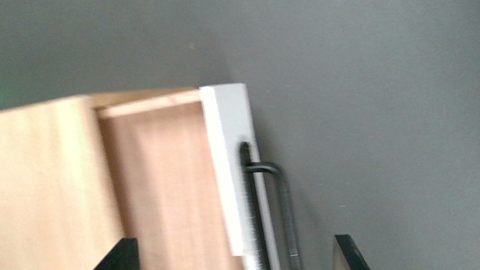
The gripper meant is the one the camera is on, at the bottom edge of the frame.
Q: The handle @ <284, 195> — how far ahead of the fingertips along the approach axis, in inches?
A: Still 5.5 inches.
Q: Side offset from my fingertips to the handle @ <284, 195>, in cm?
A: Just about 3.3 centimetres to the right.
